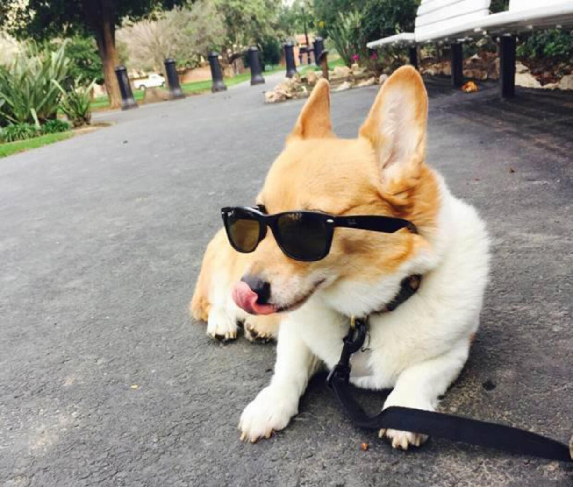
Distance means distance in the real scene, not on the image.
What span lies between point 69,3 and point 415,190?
22.5 m

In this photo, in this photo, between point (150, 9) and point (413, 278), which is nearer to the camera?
point (413, 278)

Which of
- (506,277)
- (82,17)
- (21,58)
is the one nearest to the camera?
(506,277)

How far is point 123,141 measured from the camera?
1042cm

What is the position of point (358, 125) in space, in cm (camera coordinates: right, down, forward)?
(97, -158, 706)

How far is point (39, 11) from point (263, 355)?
73.4 feet

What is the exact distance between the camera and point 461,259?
1758 mm

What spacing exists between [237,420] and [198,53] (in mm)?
43662

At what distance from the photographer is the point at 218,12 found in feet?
140

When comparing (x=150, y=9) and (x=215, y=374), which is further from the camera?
(x=150, y=9)

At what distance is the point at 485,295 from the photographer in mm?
2391

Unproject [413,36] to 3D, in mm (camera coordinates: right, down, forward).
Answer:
(2108, -3435, 8742)

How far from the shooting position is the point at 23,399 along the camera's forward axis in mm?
2172

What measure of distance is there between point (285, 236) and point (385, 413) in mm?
595

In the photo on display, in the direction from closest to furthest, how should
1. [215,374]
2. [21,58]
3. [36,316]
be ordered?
1. [215,374]
2. [36,316]
3. [21,58]

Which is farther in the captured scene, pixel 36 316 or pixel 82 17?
pixel 82 17

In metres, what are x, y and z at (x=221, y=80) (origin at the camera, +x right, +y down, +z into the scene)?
(-2.76, -6.98, 22.53)

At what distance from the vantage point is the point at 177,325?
2656 mm

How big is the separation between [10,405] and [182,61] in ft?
141

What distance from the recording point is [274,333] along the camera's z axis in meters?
2.27

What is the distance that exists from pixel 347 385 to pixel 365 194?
623 mm

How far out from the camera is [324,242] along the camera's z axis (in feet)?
5.23

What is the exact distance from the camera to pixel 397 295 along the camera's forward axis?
1.67m
